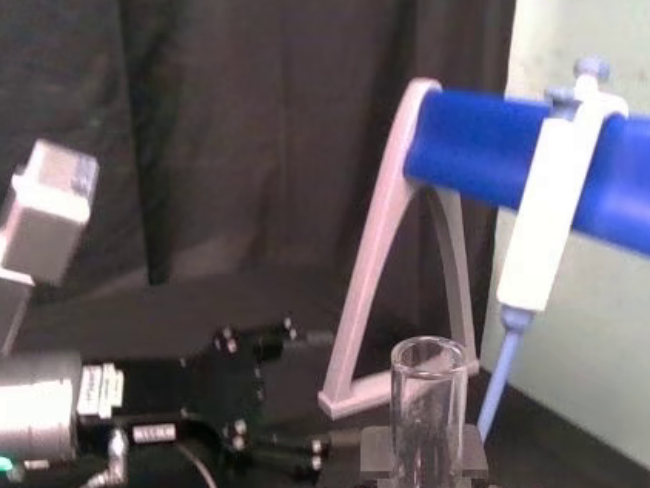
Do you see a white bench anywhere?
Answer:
No
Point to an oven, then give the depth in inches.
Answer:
I can't tell, because I don't see any oven.
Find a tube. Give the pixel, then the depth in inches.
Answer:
(x=425, y=451), 5 in
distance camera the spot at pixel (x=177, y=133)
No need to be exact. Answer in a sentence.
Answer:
It's roughly 29 in from the lens.
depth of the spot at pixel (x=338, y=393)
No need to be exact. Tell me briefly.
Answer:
20 in, roughly.
